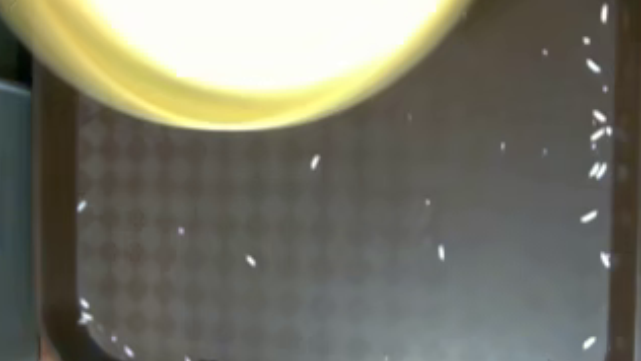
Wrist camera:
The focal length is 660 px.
the spot at pixel (102, 13) distance from viewpoint (centimeters) ... 25.0
depth of the spot at pixel (477, 173) (centimeters) ... 27.1
farther from viewpoint the spot at pixel (25, 106) vs the spot at pixel (280, 78) ... spot at pixel (25, 106)
